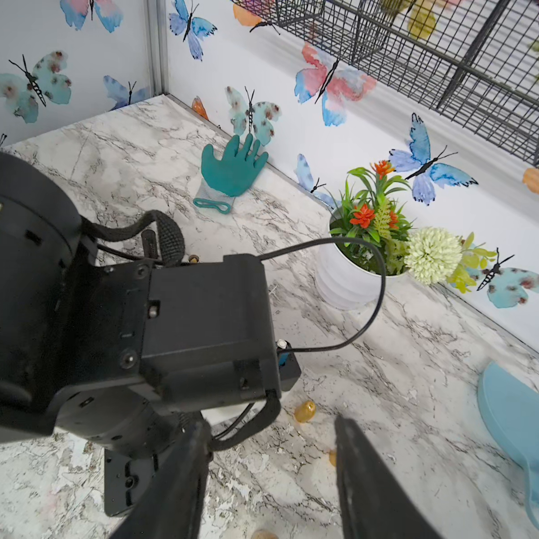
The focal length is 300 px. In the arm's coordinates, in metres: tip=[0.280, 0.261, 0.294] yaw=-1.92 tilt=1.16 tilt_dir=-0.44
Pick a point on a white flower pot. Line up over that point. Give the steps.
White flower pot: pixel (347, 285)
Spot straight below the gripper: (207, 504)
Gap right in the picture ≈ 0.154 m
Gap up in the picture ≈ 0.221 m
Picture right, in the arm's axes = (cos(yaw), sin(yaw)) = (cos(-1.92), sin(-1.92)) = (-0.342, -0.940)
Picture up, in the arm's axes = (-sin(yaw), cos(yaw)) = (0.940, -0.342)
Move = gap right * picture right + gap up * picture up = 0.154 * (-0.342, -0.940) + 0.221 * (0.940, -0.342) = (0.155, -0.220) m
Target = tip + move = (0.280, 0.261) + (0.155, -0.220) = (0.435, 0.041) m
Length of the move = sqrt(0.155^2 + (-0.220)^2) = 0.269 m
Already lined up (within 0.02 m)? 0.269 >= 0.02, so no
